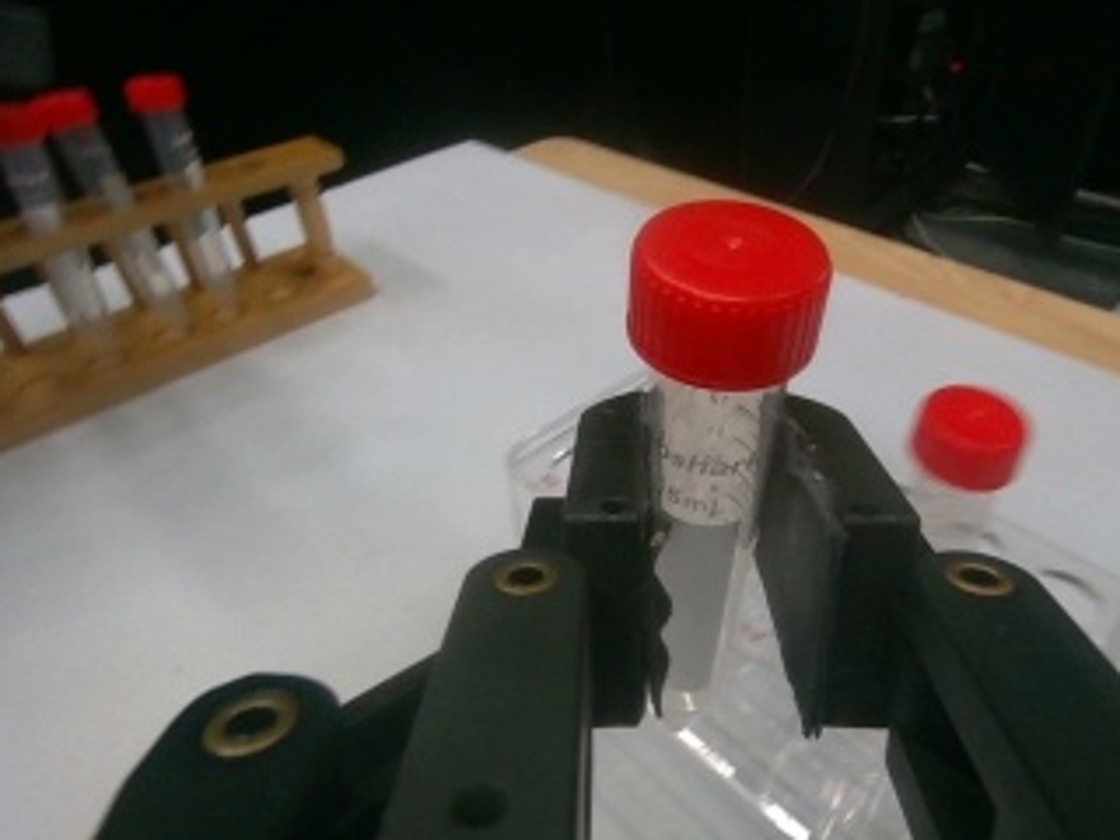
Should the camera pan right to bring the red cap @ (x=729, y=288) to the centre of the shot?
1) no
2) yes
2) yes
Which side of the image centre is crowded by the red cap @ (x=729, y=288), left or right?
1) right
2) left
1) right
